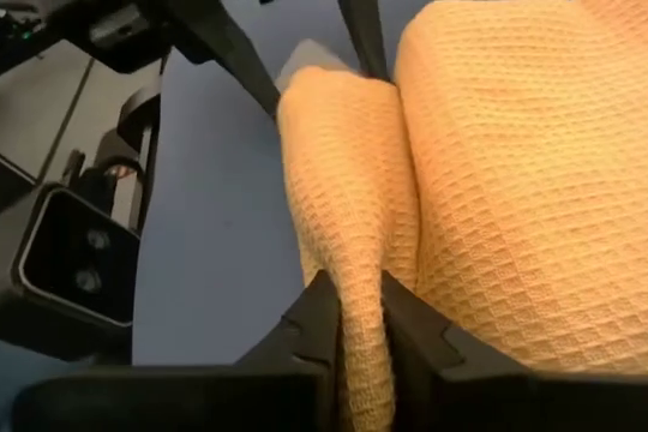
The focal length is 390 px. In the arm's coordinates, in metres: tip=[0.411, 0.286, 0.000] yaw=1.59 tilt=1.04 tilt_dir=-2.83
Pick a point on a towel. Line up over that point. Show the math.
Towel: at (354, 240)
Spot straight below the gripper: (357, 283)
Gap right in the picture ≈ 0.007 m
Gap up in the picture ≈ 0.001 m
Picture right, in the arm's axes = (cos(yaw), sin(yaw)) = (cos(1.59), sin(1.59)) = (-0.019, 1.000)
Picture up, in the arm's axes = (-sin(yaw), cos(yaw)) = (-1.000, -0.019)
Move = gap right × picture right + gap up × picture up = 0.007 × (-0.019, 1.000) + 0.001 × (-1.000, -0.019) = (-0.001, 0.007) m
Goal = tip + move = (0.411, 0.286) + (-0.001, 0.007) = (0.410, 0.293) m
Length of the move = √((-0.001)² + 0.007²) = 0.007 m
Lined up before the move (within 0.02 m)? 0.007 < 0.02, so yes
